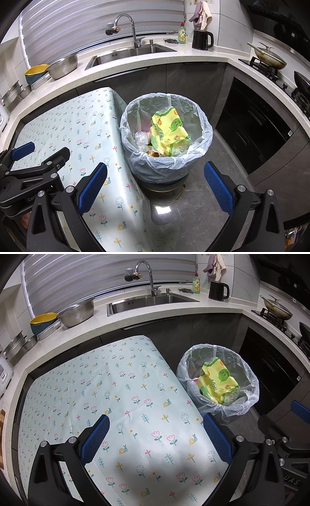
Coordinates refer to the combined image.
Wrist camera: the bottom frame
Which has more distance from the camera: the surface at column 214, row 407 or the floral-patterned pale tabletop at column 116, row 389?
The floral-patterned pale tabletop at column 116, row 389

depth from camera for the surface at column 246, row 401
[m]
0.239 m

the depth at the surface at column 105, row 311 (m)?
0.620 m

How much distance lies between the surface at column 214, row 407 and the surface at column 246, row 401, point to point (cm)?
10.0 cm

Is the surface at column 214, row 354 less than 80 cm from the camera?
Yes

